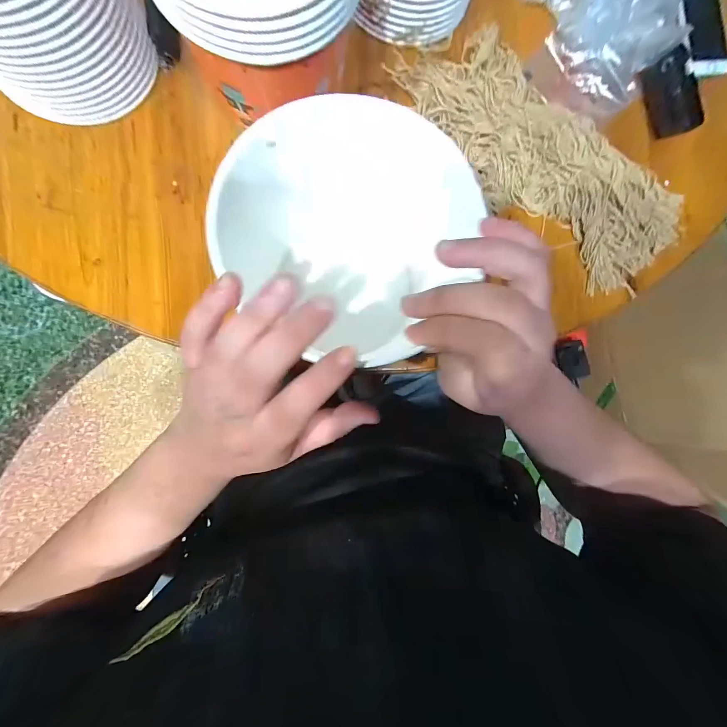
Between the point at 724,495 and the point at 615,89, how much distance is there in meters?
0.754

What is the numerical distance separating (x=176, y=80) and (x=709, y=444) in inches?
40.20

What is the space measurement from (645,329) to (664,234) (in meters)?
0.337

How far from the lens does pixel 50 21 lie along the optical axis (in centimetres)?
29.5

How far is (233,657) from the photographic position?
18.9cm

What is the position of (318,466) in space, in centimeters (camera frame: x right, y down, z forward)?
(-4.2, 9.6, 30.3)

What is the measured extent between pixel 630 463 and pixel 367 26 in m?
0.542

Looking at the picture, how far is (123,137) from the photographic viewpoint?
353 millimetres

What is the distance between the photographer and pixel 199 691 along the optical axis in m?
0.174

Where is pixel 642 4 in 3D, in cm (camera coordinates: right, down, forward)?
(32.5, -41.8, 37.8)

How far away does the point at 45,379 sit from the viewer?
1.029m

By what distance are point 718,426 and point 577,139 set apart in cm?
60.0

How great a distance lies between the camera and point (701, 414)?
0.611m

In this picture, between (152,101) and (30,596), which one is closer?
(30,596)

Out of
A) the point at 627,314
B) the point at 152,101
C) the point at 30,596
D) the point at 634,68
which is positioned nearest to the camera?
the point at 30,596

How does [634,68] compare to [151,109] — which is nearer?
[151,109]

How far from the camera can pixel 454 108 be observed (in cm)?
37.1

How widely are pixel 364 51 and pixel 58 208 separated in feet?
1.248

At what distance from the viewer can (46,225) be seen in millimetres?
341

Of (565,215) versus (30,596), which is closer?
(30,596)

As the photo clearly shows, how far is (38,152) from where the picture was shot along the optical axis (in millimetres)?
341

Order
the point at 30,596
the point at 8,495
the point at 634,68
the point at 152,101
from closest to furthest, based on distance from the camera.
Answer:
1. the point at 30,596
2. the point at 152,101
3. the point at 634,68
4. the point at 8,495

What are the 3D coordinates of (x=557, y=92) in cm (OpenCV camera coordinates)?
(24.5, -34.1, 41.0)
